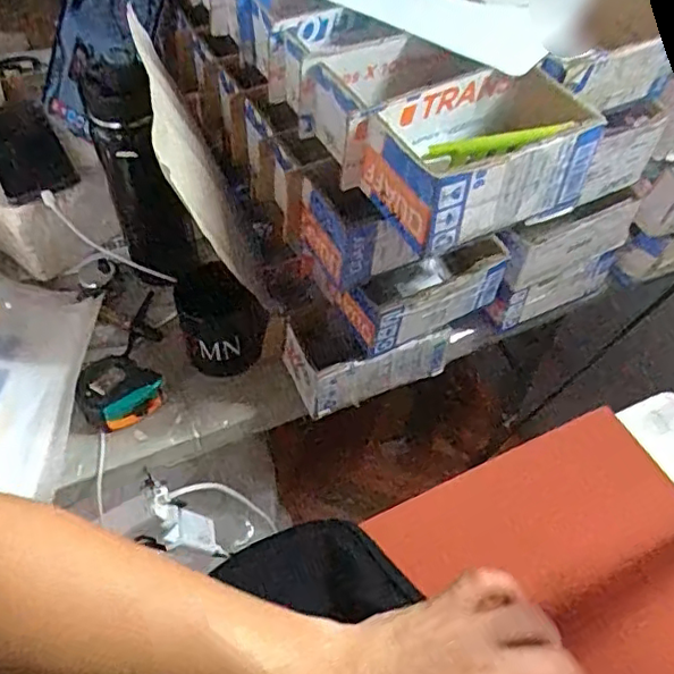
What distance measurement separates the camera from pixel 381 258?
550mm

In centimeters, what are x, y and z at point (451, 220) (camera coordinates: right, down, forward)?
(8.0, -8.1, 45.6)

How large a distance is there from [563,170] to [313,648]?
36.6cm

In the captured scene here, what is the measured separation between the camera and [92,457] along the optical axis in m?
0.643

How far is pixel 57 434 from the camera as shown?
648 mm

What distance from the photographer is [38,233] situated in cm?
74.8

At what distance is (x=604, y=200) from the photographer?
66.0 centimetres

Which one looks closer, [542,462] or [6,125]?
[542,462]

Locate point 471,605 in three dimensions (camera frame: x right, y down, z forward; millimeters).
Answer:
(76, 151, 367)

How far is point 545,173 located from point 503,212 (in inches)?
1.58

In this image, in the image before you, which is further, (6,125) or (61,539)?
(6,125)

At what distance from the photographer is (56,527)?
318 millimetres

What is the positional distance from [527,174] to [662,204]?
0.318m

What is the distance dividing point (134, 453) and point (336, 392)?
211 mm

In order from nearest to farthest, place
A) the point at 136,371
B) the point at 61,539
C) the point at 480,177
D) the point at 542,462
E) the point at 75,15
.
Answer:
the point at 61,539 < the point at 480,177 < the point at 542,462 < the point at 136,371 < the point at 75,15

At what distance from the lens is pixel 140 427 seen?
2.195 ft

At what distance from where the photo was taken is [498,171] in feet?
1.460

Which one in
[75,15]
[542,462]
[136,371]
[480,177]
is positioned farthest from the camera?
[75,15]

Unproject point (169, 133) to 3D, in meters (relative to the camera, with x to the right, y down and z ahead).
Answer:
(-0.127, -0.154, 0.494)

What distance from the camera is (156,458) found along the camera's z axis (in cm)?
66.3

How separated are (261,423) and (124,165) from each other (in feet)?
1.014

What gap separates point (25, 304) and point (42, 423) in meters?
0.156

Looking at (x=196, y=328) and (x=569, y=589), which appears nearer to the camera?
(x=569, y=589)
